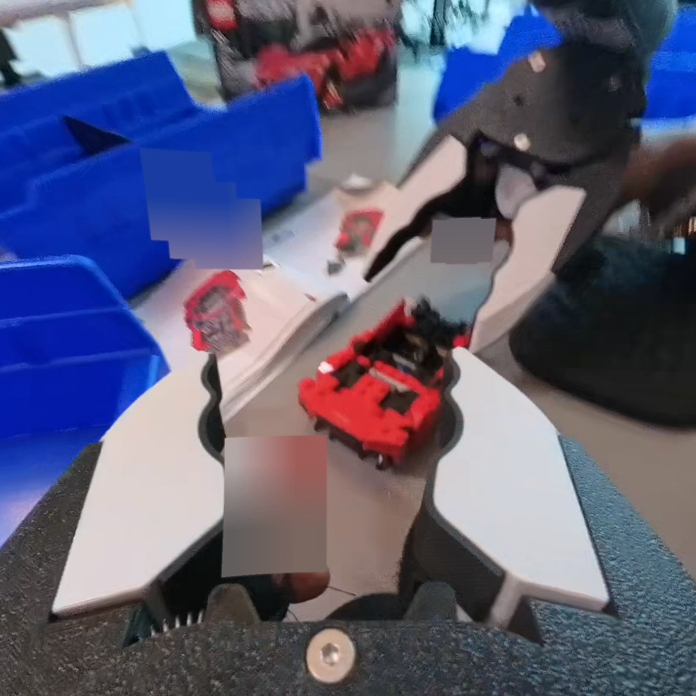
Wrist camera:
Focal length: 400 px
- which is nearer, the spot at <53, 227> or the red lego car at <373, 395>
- the red lego car at <373, 395>
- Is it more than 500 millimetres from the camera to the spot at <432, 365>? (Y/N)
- N
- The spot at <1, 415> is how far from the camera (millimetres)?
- ~210 millimetres
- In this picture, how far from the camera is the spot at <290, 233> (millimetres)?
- ~390 millimetres
